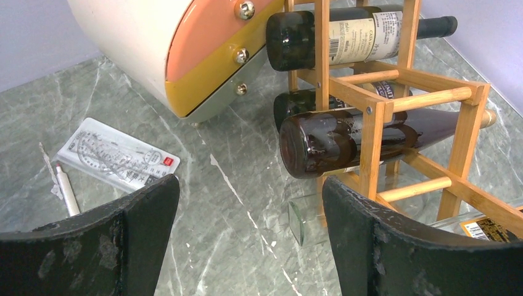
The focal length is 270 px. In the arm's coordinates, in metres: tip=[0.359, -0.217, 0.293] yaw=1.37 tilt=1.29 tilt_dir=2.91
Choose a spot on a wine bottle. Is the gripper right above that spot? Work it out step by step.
Wine bottle: pixel (364, 27)
Where the gripper would land: (233, 232)
Gap right in the image ≈ 0.148 m
Gap up in the image ≈ 0.239 m
Image right, in the arm's axes = (cos(yaw), sin(yaw)) = (cos(1.37), sin(1.37)) = (0.199, 0.980)
Image up, in the arm's axes = (-sin(yaw), cos(yaw)) = (-0.980, 0.199)
Move = gap right * image right + gap up * image up = 0.148 * (0.199, 0.980) + 0.239 * (-0.980, 0.199) = (-0.205, 0.193) m
Goal = tip + move = (0.359, -0.217) + (-0.205, 0.193) = (0.154, -0.024) m
Distance to move = sqrt((-0.205)^2 + 0.193^2) = 0.282 m
Lined up (within 0.02 m)? 0.282 >= 0.02, so no
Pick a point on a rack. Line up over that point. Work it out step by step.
Rack: pixel (449, 89)
Where the gripper would land: (233, 232)
Gap right in the image ≈ 0.214 m
Gap up in the image ≈ 0.129 m
Image right, in the arm's axes = (cos(yaw), sin(yaw)) = (cos(1.37), sin(1.37)) = (0.199, 0.980)
Image up, in the arm's axes = (-sin(yaw), cos(yaw)) = (-0.980, 0.199)
Move = gap right * image right + gap up * image up = 0.214 * (0.199, 0.980) + 0.129 * (-0.980, 0.199) = (-0.084, 0.235) m
Goal = tip + move = (0.359, -0.217) + (-0.084, 0.235) = (0.275, 0.018) m
Distance to move = sqrt((-0.084)^2 + 0.235^2) = 0.250 m
Lined up before moving (within 0.02 m)? 0.250 >= 0.02, so no
